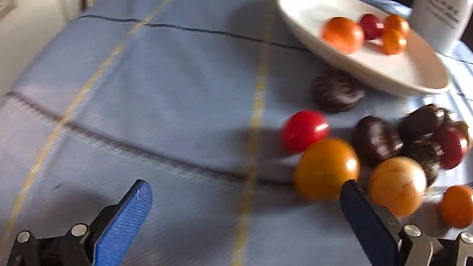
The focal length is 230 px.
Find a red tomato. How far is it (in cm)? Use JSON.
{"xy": [305, 127], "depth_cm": 14.2}
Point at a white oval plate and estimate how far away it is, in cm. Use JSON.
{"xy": [412, 72], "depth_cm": 25.1}
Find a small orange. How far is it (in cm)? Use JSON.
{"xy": [394, 42], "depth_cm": 24.5}
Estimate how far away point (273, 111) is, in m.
0.180
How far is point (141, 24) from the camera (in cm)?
25.2
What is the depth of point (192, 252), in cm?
10.6
